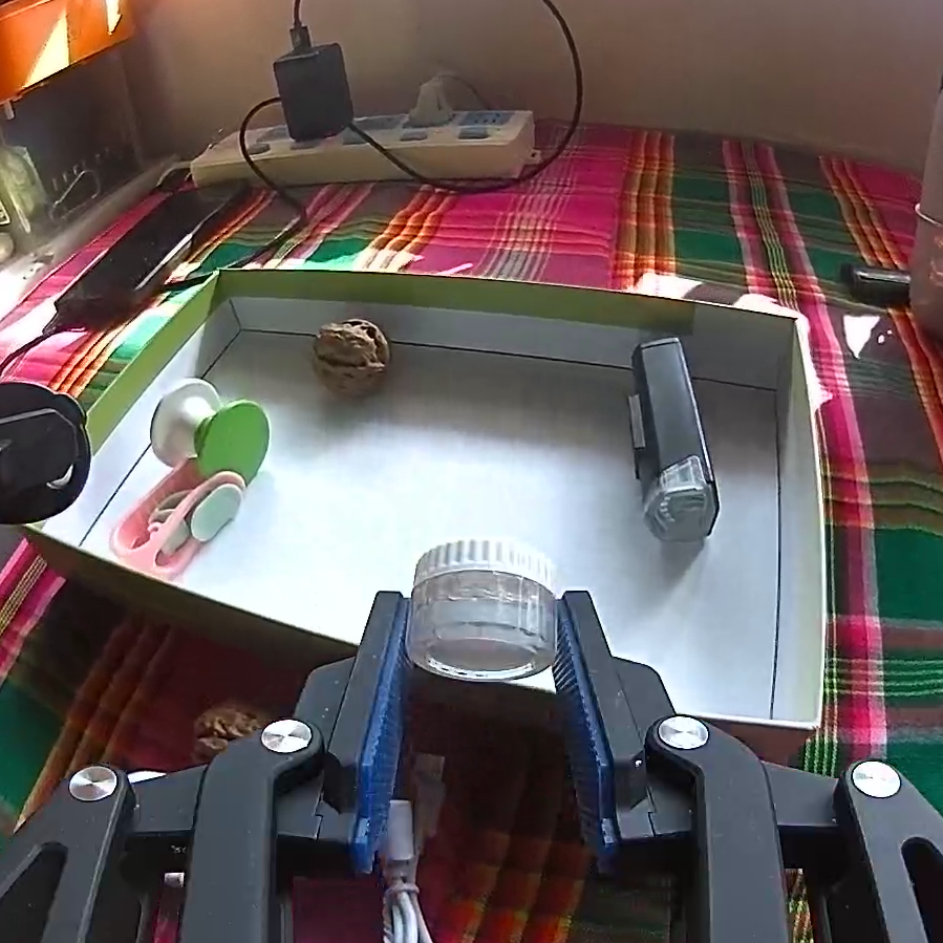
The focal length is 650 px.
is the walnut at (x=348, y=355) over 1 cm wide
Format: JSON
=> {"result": true}
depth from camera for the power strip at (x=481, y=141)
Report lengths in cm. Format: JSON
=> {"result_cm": 37.7}
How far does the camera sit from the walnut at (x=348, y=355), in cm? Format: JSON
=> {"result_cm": 23.2}
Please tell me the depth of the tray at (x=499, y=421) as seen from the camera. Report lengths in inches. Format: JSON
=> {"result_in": 9.1}
